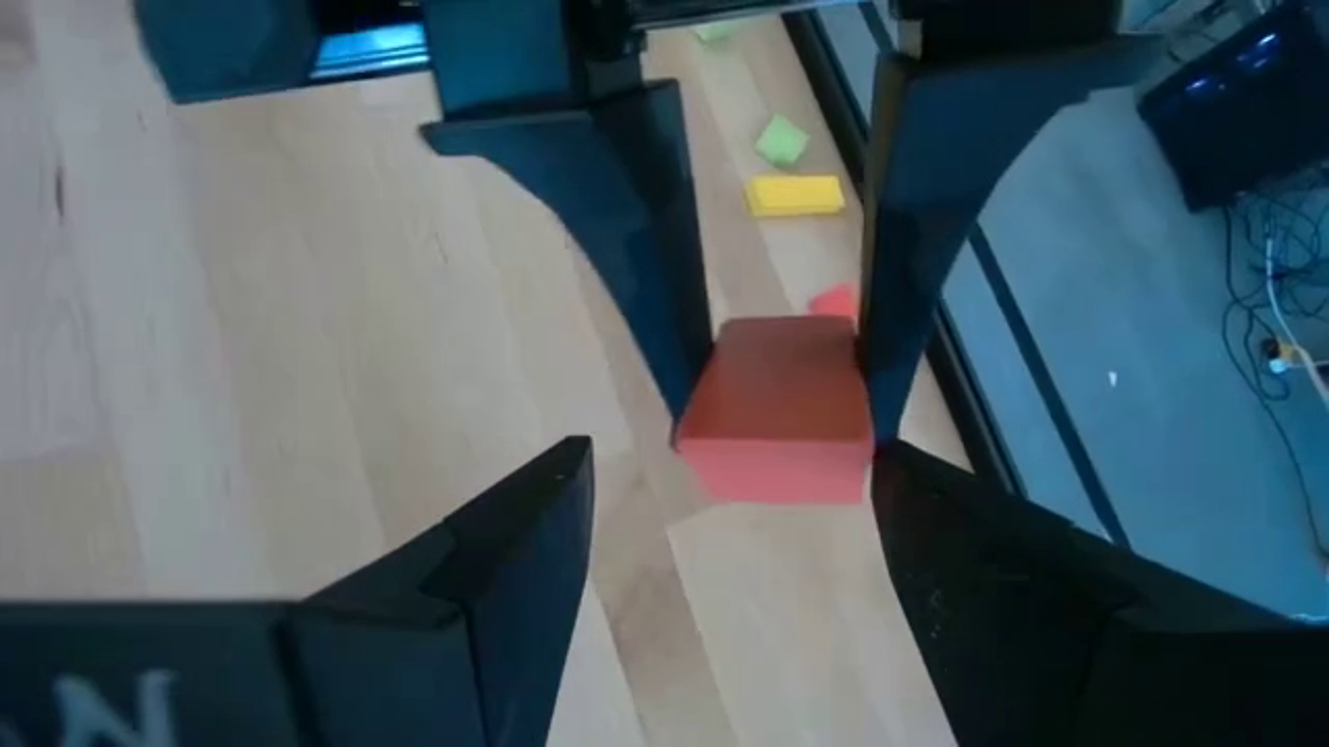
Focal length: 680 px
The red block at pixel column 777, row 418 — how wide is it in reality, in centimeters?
about 3 cm
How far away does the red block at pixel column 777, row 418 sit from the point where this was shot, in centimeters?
about 12 cm
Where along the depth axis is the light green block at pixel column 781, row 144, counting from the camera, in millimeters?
about 492 mm
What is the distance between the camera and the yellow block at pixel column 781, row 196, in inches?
about 19 in
